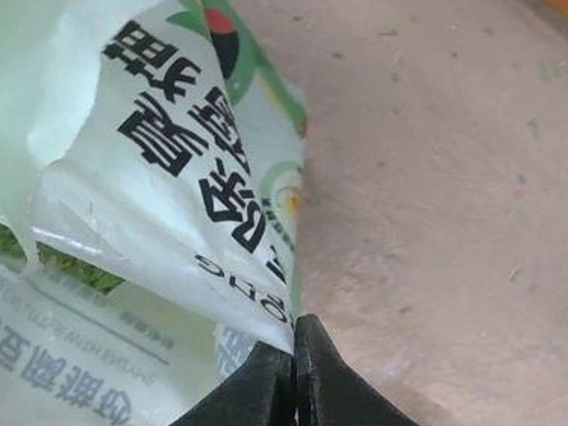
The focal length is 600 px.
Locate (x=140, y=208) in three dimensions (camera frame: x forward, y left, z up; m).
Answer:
(0.148, 0.035, 0.001)

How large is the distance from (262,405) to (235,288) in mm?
50

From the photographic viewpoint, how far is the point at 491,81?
0.35 meters

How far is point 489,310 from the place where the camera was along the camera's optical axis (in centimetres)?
34.7

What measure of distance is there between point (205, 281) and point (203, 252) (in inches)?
0.50

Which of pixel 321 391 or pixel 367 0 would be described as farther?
pixel 367 0

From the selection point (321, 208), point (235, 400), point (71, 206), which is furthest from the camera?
point (321, 208)

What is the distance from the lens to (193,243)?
0.14 meters

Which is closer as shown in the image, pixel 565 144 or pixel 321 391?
pixel 321 391

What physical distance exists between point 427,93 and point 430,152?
0.111 ft

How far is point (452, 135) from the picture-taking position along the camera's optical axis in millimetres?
347

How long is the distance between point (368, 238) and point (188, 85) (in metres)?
0.20

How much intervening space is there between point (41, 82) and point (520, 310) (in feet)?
0.97

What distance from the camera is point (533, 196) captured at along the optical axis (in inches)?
13.72

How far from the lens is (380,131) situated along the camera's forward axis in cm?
34.6

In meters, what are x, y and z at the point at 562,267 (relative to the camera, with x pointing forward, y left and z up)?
(0.348, -0.166, -0.032)

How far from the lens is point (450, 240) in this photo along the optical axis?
0.35 meters

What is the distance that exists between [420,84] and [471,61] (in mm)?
33

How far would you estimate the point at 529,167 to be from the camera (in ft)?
1.14

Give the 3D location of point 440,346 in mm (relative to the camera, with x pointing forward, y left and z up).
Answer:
(345, -92, -79)

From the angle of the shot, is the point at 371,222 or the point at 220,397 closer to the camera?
the point at 220,397

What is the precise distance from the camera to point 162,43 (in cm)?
17.5

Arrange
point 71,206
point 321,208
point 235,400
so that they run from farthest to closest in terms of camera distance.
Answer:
point 321,208 → point 71,206 → point 235,400
